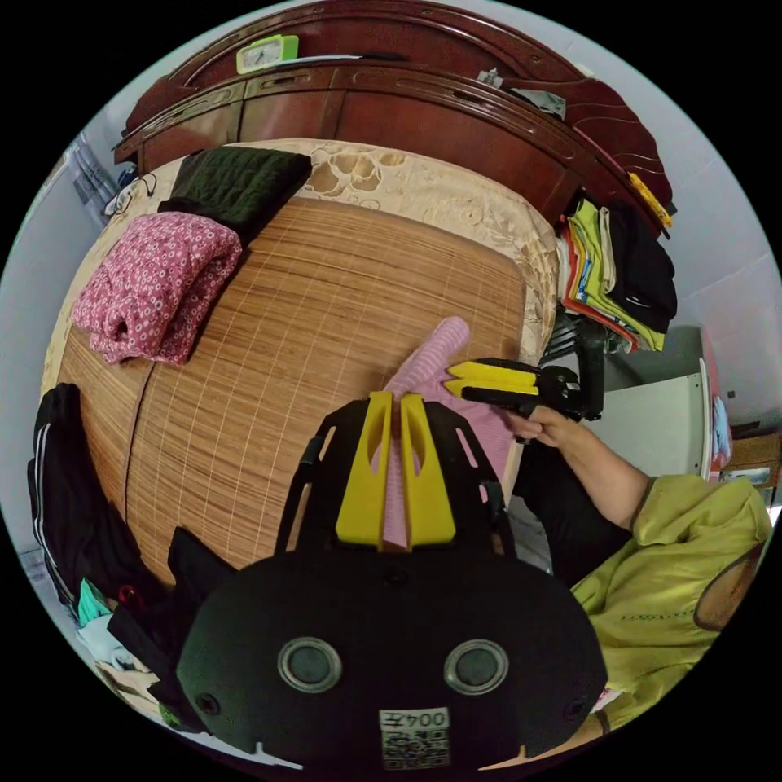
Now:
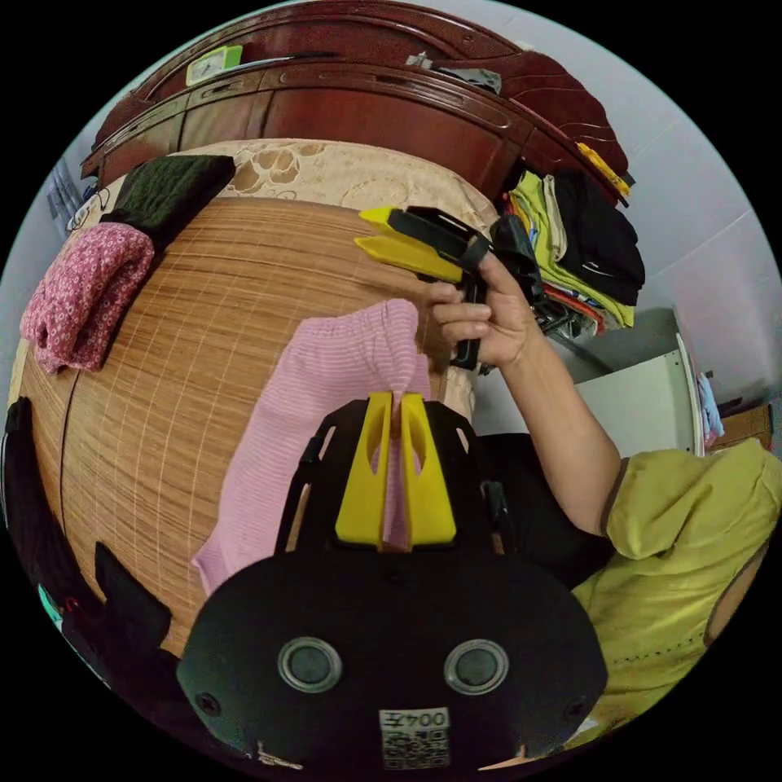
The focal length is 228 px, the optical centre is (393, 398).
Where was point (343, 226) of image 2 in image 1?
[429, 243]
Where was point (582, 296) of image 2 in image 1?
[622, 322]
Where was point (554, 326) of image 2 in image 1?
[594, 342]
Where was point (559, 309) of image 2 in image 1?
[600, 328]
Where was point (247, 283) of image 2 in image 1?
[350, 293]
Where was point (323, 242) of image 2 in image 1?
[415, 259]
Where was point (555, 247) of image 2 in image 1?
[606, 280]
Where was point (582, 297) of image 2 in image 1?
[621, 323]
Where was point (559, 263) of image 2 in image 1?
[607, 295]
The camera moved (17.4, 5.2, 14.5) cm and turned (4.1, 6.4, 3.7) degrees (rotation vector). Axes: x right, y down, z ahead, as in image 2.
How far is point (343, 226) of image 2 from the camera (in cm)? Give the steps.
In image 1: (429, 243)
Lens distortion: too large to triangulate
Depth ≈ 60.4 cm
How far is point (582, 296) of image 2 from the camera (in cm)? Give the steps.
In image 1: (622, 322)
Lens distortion: too large to triangulate
Depth ≈ 68.1 cm
